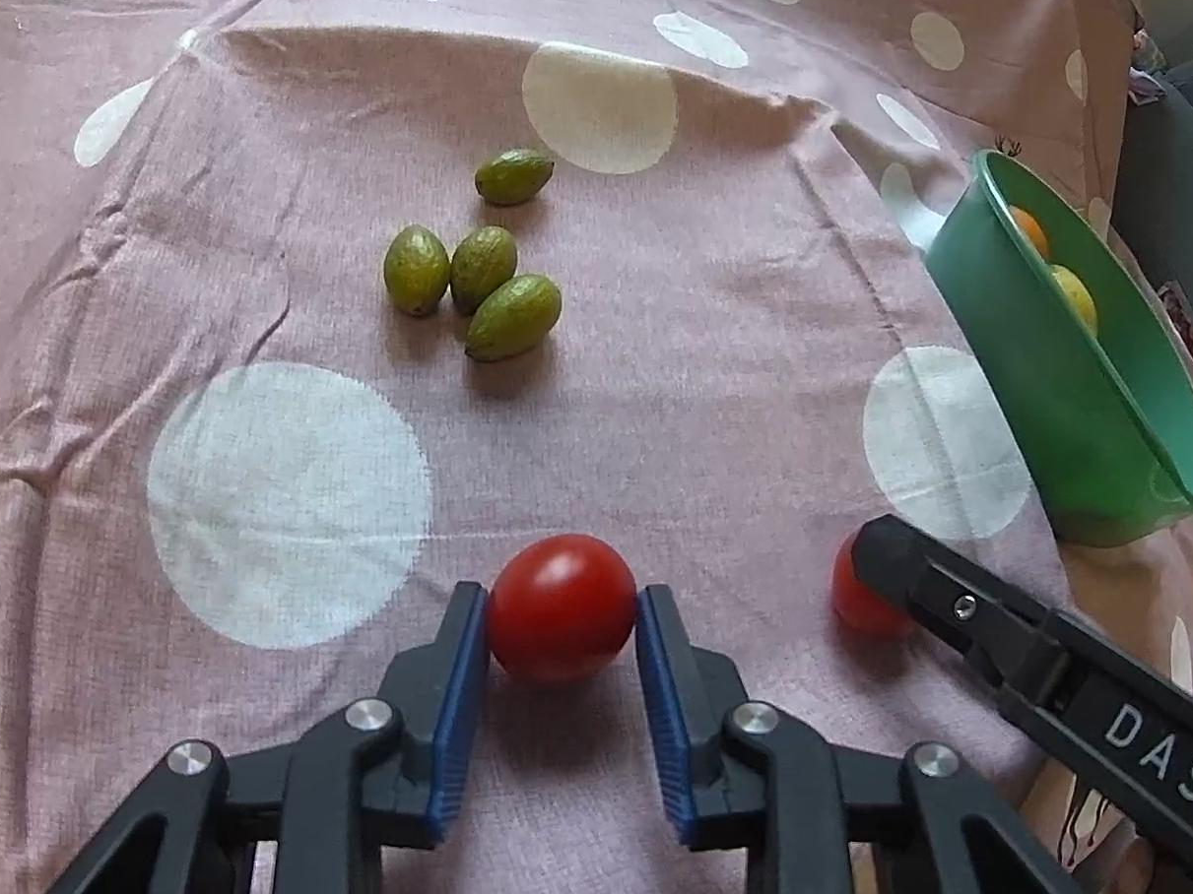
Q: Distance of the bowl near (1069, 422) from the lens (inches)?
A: 6.2 inches.
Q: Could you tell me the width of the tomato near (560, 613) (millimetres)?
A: 28 millimetres.
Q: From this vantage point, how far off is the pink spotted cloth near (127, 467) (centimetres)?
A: 10.3 centimetres.
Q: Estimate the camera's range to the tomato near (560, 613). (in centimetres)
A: 10.7 centimetres.
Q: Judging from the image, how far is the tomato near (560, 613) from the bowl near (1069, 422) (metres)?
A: 0.188 metres.
